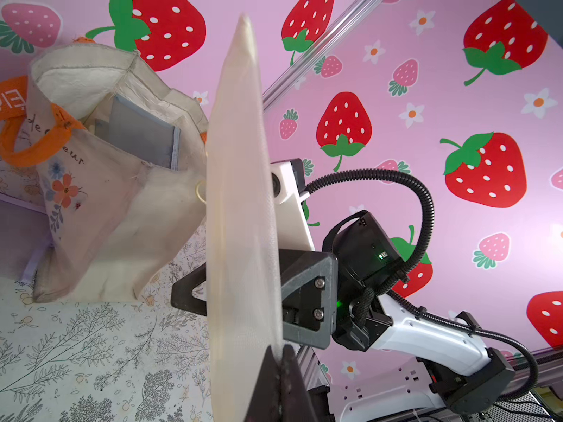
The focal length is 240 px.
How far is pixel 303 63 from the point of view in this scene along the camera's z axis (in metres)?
0.79

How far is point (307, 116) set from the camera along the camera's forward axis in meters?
0.80

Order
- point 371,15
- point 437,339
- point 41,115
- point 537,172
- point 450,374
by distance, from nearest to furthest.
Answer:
point 41,115 < point 437,339 < point 450,374 < point 537,172 < point 371,15

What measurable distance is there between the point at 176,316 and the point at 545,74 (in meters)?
0.95

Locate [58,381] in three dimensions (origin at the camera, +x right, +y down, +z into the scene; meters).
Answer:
(-0.276, 0.198, 0.287)

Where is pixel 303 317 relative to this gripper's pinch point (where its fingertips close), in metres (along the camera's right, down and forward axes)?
(0.015, 0.019, 0.075)

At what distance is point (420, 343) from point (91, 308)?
47.1 cm

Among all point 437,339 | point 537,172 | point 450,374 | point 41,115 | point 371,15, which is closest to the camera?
point 41,115

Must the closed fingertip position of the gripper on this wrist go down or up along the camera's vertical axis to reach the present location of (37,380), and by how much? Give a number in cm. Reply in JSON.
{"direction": "down", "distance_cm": 13.5}

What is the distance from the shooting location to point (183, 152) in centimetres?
47.9

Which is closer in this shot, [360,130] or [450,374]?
[450,374]

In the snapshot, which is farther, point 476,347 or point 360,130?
point 360,130

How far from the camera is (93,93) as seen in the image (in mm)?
357

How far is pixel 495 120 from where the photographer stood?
23.07 inches

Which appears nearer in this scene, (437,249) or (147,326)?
(147,326)

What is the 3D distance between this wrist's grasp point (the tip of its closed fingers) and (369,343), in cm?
20.4

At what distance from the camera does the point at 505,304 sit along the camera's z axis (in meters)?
0.58

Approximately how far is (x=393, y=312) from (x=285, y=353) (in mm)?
231

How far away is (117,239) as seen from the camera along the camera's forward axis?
11.99 inches

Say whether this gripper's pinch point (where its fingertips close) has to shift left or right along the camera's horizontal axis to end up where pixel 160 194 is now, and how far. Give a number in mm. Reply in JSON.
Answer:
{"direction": "left", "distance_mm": 150}

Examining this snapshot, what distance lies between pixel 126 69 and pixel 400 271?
1.544 feet

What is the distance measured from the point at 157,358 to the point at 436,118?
0.81m

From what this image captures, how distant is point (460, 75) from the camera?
61.8 centimetres

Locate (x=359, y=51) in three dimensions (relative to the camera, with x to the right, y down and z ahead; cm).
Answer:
(23.7, -45.0, 72.9)

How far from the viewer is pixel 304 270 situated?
0.15m

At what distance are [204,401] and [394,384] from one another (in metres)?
0.34

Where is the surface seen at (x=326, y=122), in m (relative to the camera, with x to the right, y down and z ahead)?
(0.145, -0.264, 0.769)
